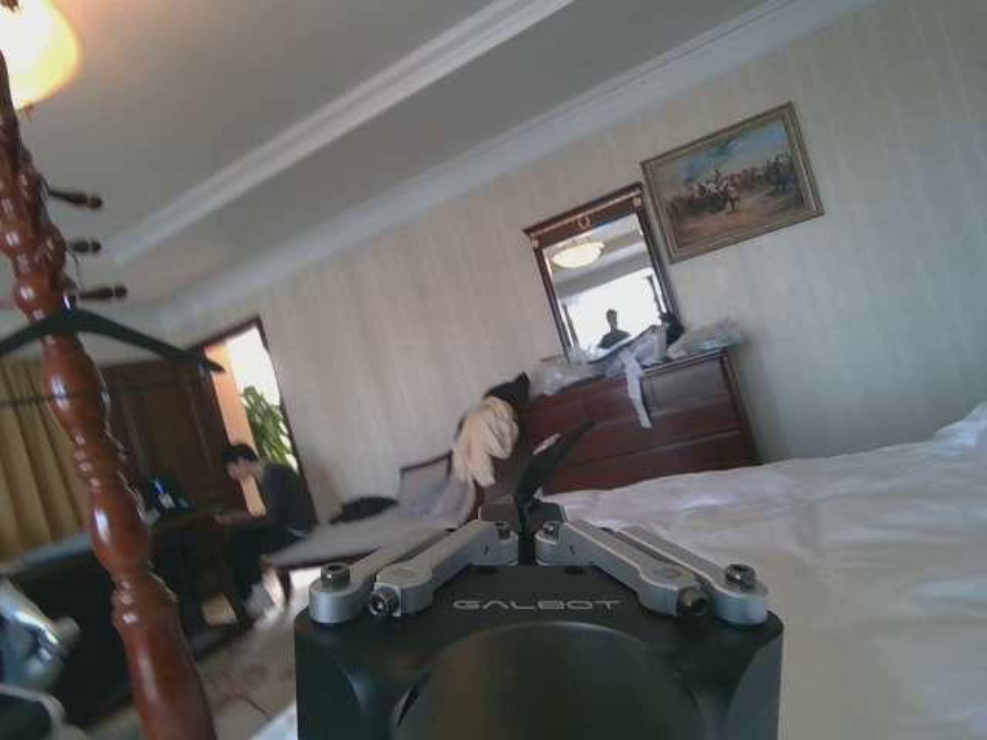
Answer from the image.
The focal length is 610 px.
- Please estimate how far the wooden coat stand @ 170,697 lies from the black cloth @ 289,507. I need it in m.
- 3.22m
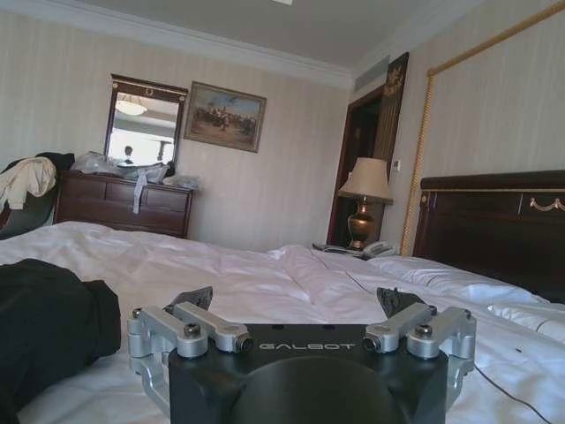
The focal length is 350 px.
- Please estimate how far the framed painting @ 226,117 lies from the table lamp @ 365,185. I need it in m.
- 1.89m
